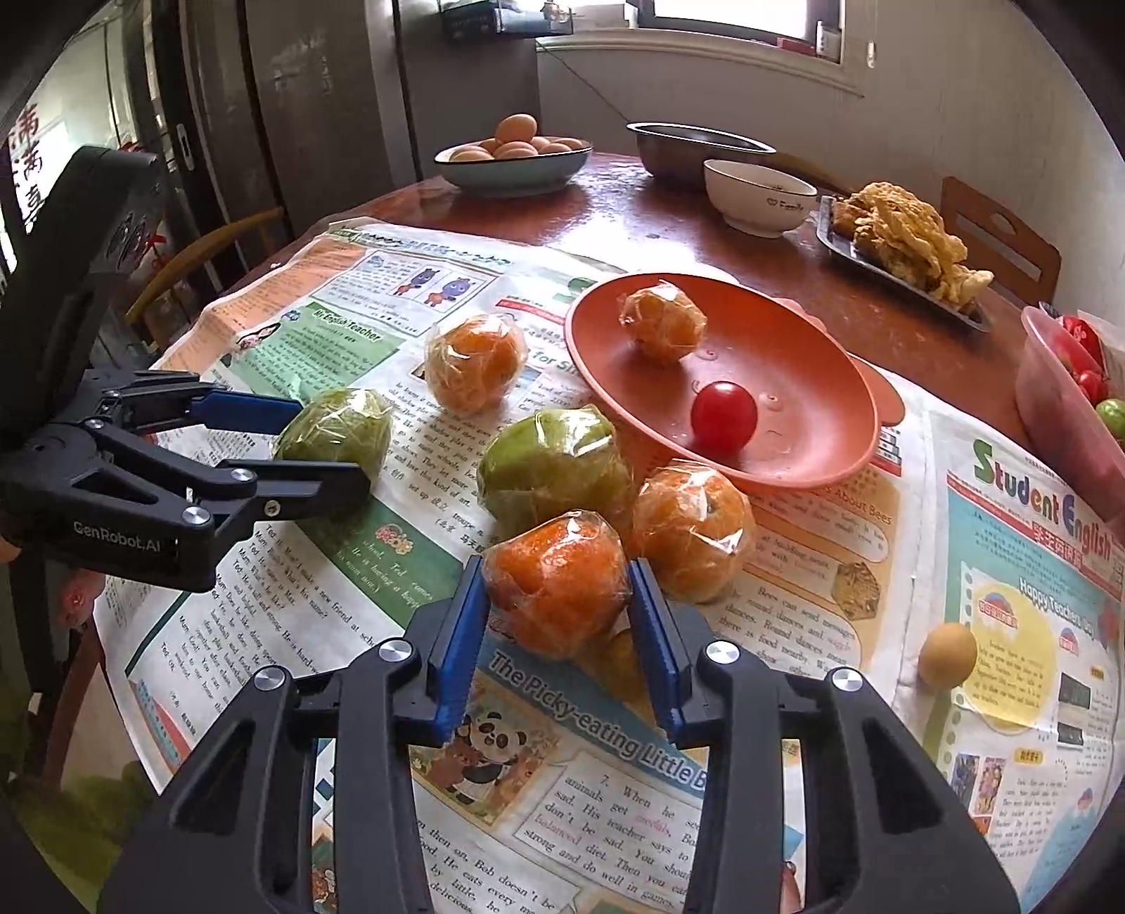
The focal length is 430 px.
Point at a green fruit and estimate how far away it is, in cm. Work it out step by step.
Location: (556, 461)
Opposite edges: (477, 478), (624, 461)
Size in the image = √((624 - 477)² + (478 - 461)²) = 148 px
Actual size ≈ 4.8 cm
Distance from the camera = focal length · actual size / size in the image = 430 · 4.8 / 148 = 13.9 cm
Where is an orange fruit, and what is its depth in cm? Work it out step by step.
Location: (560, 578)
Opposite edges: (506, 615), (626, 559)
Size in the image = √((626 - 506)² + (615 - 559)²) = 132 px
Actual size ≈ 3.5 cm
Distance from the camera = focal length · actual size / size in the image = 430 · 3.5 / 132 = 11.4 cm
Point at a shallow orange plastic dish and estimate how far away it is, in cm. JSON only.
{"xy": [818, 417], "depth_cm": 17.7}
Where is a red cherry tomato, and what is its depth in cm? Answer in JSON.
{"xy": [724, 410], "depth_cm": 15.7}
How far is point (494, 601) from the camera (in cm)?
11.2
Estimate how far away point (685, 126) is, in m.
0.46
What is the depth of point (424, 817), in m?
0.09
